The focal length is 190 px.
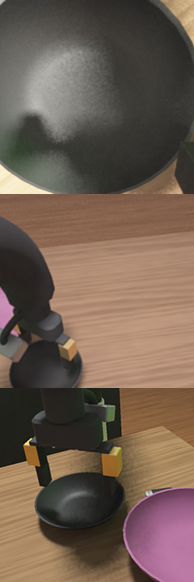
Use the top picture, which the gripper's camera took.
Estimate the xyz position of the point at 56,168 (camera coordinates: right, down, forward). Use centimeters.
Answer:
(-3.2, 5.7, 15.4)

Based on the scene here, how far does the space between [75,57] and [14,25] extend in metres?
0.042

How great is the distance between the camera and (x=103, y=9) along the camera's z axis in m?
0.115

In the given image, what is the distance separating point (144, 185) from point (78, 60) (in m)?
0.129

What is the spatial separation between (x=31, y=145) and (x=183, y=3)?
0.149 m

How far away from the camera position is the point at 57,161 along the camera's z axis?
0.510ft

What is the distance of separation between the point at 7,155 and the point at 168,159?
0.376 feet

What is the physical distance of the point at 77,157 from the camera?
0.519ft

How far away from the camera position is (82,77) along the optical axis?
142 millimetres

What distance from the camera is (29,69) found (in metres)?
0.140

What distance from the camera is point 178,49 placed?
111 mm

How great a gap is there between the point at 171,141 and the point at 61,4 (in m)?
0.113

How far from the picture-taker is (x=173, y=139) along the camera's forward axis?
0.132m

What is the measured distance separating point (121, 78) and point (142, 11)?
48 millimetres

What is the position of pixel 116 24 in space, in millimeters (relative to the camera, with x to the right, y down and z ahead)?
(13, -46, 121)

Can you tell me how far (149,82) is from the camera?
0.450ft

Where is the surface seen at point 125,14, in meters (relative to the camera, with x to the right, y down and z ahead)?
(0.017, -0.049, 0.114)

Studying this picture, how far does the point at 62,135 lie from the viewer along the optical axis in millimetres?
159
